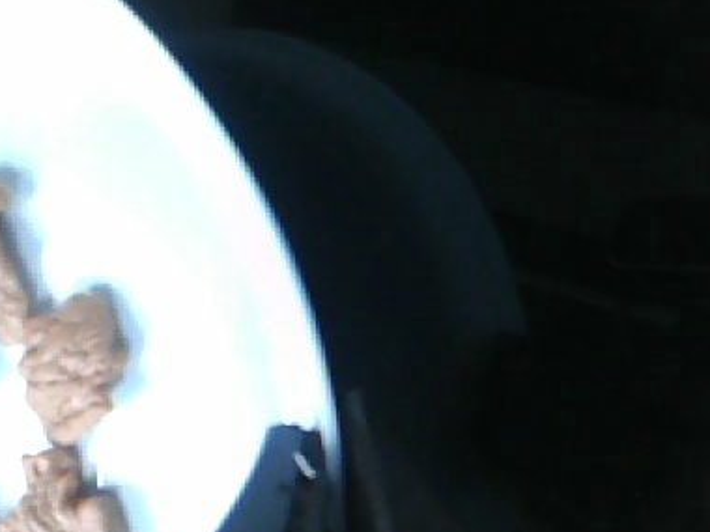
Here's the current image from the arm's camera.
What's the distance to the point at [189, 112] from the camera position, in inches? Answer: Roughly 4.8 in from the viewpoint.
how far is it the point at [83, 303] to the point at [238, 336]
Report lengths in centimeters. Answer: I'd say 3.1 cm.
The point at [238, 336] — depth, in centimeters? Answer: 14.1 cm, roughly.
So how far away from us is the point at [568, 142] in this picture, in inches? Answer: It's 5.9 in away.
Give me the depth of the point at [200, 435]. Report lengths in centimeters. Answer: I'd say 14.9 cm.
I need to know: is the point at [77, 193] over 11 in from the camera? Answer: no
